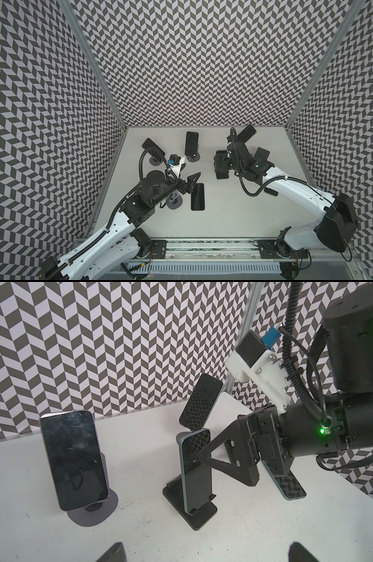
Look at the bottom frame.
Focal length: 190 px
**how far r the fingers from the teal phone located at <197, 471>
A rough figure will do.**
Roughly 27 cm.

